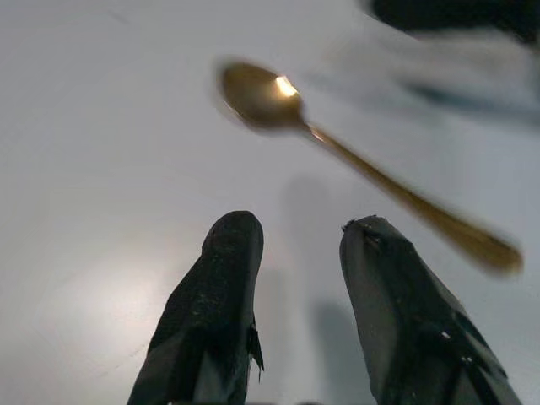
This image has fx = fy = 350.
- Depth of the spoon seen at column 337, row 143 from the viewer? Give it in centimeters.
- about 18.2 centimeters
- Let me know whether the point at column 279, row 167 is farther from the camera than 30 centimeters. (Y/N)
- N
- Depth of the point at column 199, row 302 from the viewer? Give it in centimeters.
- about 6.3 centimeters
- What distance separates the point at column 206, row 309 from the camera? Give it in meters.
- about 0.062 meters
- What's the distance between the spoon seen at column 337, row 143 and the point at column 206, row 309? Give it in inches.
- about 5.4 inches
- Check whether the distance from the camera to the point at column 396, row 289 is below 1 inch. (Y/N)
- N
